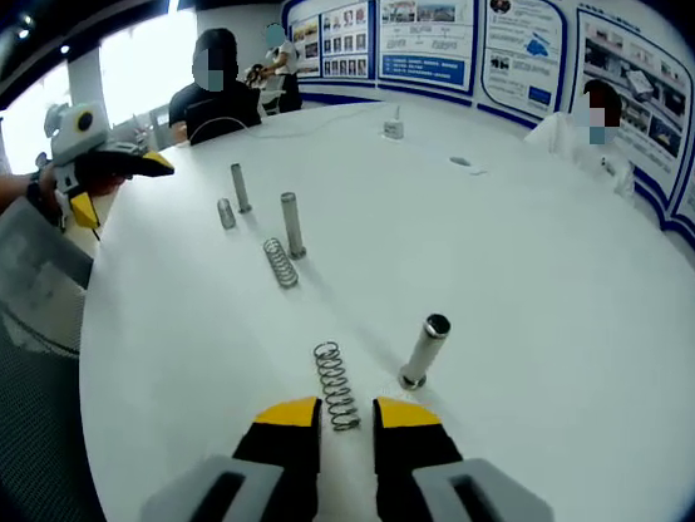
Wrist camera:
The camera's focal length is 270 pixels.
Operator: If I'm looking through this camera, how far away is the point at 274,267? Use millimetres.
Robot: Approximately 208 mm
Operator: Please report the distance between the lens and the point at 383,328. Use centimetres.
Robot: Approximately 17.2 cm
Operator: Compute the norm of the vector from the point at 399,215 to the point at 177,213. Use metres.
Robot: Approximately 0.285 m
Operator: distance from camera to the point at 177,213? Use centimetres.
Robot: Approximately 30.0 cm
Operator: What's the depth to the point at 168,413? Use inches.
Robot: Approximately 4.6 in
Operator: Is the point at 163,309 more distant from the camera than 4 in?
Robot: Yes
